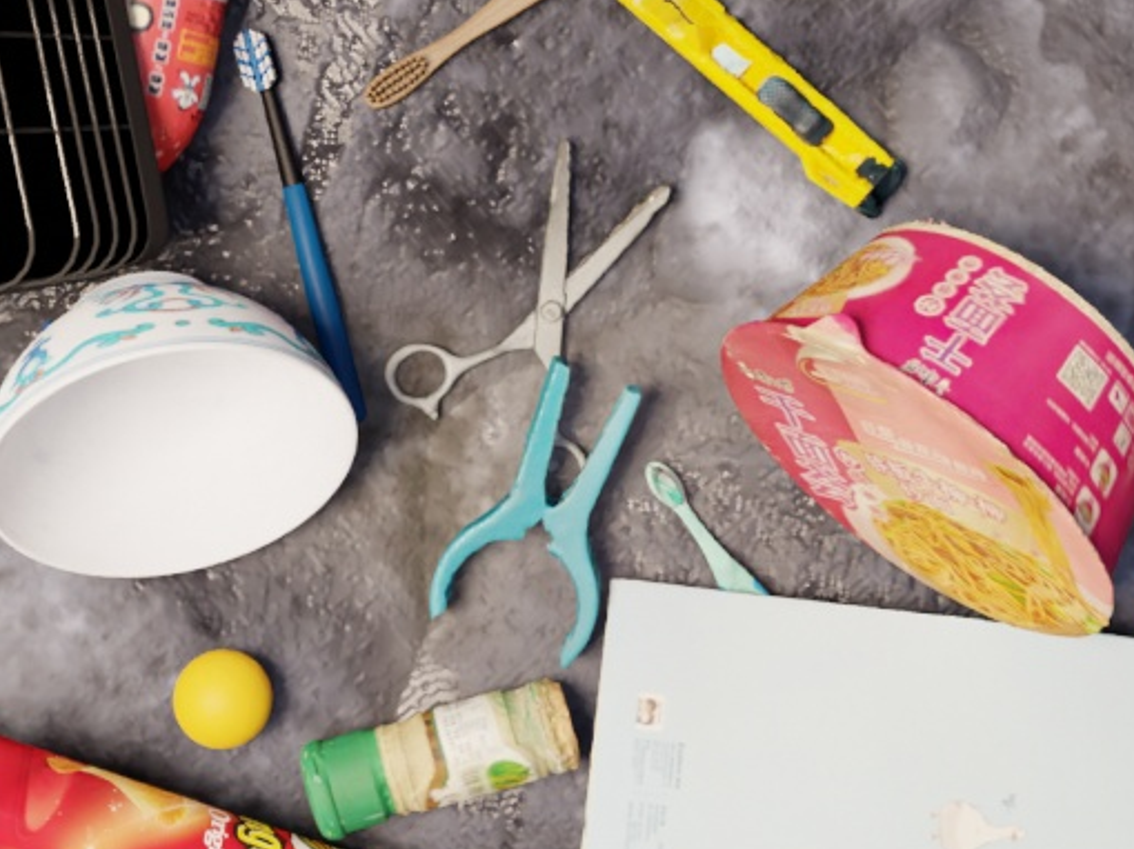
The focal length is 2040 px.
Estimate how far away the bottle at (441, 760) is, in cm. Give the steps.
Edge pixels: (306, 796), (572, 719)
True size across the line of sight ≈ 11.4 cm
Apparent size = √((572 - 306)² + (796 - 719)²) = 277 px
Distance = focal length · true size / apparent size = 2040 · 11.4 / 277 = 84.0 cm
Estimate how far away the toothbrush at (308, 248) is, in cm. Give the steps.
Edge pixels: (248, 28), (355, 414)
True size across the line of sight ≈ 16.5 cm
Apparent size = √((355 - 248)² + (414 - 28)²) = 401 px
Distance = focal length · true size / apparent size = 2040 · 16.5 / 401 = 83.9 cm
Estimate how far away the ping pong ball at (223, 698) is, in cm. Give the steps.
Edge pixels: (171, 698), (274, 698)
True size across the line of sight ≈ 4.2 cm
Apparent size = 274 - 171 = 103 px
Distance = focal length · true size / apparent size = 2040 · 4.2 / 103 = 83.2 cm
